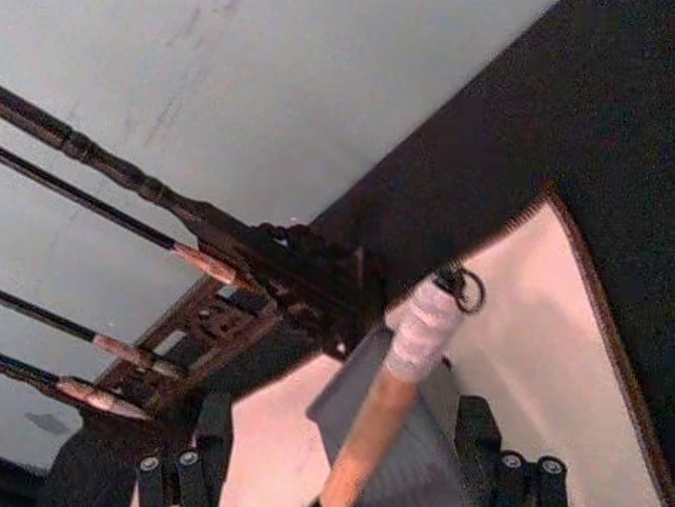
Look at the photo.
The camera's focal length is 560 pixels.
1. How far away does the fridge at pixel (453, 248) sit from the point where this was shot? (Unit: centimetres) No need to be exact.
not in the image
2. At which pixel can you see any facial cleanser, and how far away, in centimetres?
not in frame
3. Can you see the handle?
yes
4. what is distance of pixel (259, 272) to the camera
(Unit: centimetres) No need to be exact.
31
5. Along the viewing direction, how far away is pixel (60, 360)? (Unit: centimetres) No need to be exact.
75
